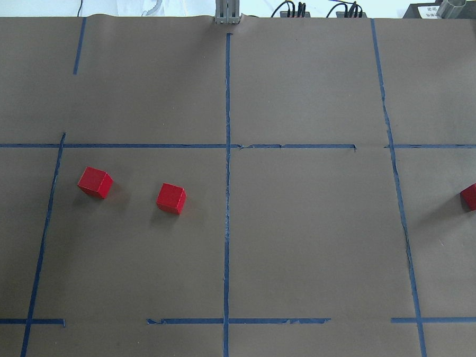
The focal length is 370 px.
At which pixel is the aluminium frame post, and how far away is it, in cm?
(227, 11), 99.2 cm
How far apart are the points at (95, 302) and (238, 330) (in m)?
0.30
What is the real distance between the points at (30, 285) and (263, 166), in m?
0.57
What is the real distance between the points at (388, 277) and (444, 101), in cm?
48.5
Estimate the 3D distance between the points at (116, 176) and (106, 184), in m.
0.04
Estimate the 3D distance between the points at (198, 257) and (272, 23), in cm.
67.8
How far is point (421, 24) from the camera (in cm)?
103.2
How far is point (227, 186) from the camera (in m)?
0.86
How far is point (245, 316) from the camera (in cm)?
76.3
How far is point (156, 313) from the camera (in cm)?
76.0
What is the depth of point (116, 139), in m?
0.90
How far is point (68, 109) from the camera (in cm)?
93.1
